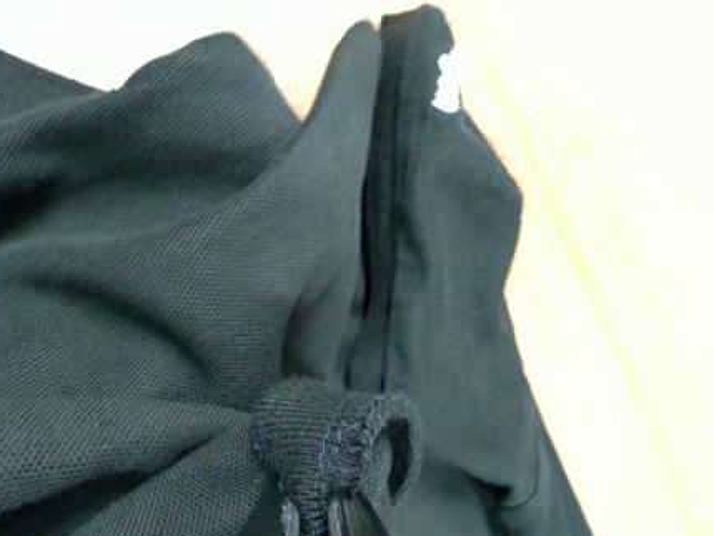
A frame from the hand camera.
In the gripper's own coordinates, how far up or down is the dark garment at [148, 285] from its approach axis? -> 3.1 centimeters up
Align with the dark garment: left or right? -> Left
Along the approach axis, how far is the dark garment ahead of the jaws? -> ~2.1 centimeters
